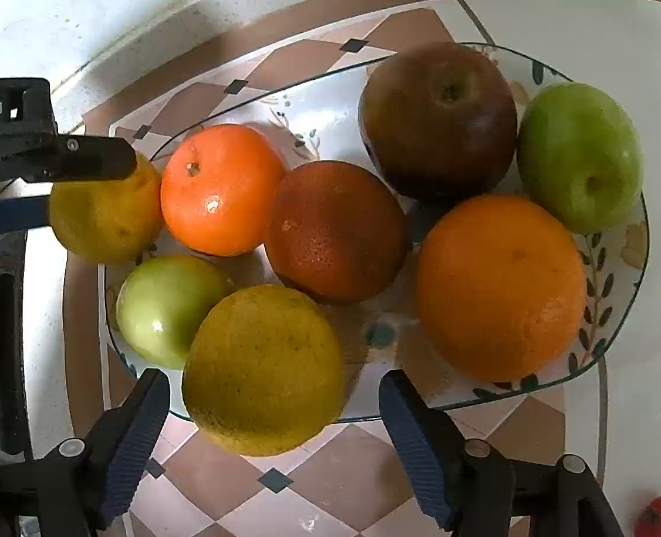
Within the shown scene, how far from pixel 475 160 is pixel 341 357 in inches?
3.16

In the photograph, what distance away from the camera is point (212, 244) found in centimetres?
14.7

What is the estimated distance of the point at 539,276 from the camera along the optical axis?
95mm

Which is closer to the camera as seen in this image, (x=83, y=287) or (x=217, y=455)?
(x=217, y=455)

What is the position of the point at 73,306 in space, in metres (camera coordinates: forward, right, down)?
(0.223, -0.192, 0.028)

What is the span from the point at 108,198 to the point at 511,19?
0.26 meters

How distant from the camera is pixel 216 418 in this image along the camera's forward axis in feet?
0.32

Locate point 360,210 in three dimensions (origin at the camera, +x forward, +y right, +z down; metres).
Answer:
(0.118, 0.010, -0.019)

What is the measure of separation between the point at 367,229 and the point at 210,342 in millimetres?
61

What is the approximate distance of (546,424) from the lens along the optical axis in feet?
0.44

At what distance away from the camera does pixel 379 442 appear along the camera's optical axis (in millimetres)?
153

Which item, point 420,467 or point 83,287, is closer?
point 420,467

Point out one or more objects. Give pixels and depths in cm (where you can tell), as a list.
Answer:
- large orange [501, 286]: 9.8 cm
- checked tabletop [305, 521]: 15.2 cm
- green apple [167, 309]: 13.1 cm
- speckled yellow citrus [264, 368]: 9.7 cm
- dish [628, 304]
- brownish apple [437, 115]: 10.9 cm

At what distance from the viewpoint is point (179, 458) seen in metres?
0.18

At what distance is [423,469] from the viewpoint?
0.254 ft

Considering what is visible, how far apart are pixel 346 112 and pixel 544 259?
4.78 inches

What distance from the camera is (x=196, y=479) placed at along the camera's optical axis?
17.2cm

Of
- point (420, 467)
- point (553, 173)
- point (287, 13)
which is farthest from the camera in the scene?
point (287, 13)
